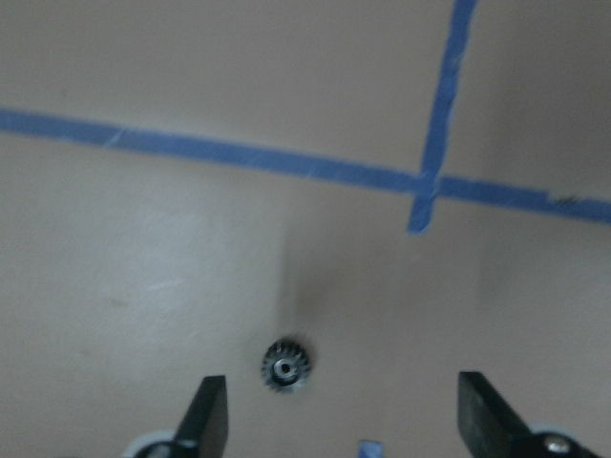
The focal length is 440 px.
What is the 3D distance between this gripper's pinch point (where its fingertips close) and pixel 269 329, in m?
0.06

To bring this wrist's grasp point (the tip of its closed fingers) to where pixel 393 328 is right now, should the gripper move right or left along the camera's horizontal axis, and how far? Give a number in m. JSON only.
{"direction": "right", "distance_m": 0.029}

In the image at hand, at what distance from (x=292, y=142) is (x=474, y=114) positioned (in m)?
0.08

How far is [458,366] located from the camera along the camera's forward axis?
210 millimetres

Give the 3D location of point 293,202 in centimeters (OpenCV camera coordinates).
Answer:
(-0.6, -1.2, 20.0)

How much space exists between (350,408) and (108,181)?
15.4cm

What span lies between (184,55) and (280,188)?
0.07 meters

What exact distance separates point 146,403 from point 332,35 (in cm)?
19.0

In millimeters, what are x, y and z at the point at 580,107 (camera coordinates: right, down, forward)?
(120, -53, 194)

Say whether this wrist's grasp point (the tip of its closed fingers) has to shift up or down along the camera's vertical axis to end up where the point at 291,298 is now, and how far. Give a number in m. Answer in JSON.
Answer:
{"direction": "up", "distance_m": 0.026}

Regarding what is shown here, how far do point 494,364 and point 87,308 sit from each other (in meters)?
0.19

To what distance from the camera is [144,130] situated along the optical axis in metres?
0.20

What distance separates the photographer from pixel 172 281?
20.5cm

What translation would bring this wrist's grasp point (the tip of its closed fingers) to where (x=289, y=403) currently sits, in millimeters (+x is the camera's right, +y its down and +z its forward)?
(-20, 26, 52)

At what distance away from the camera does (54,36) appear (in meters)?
0.19

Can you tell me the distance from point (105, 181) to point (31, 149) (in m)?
0.04

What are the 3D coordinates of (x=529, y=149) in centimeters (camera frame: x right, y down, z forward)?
(9.8, -3.5, 19.6)

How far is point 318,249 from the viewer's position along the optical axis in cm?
20.3

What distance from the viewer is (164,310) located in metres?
0.21

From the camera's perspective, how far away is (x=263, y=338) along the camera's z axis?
208mm

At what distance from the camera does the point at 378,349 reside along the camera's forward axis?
0.685 feet

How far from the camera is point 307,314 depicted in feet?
0.68

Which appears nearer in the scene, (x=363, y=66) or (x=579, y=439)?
(x=363, y=66)
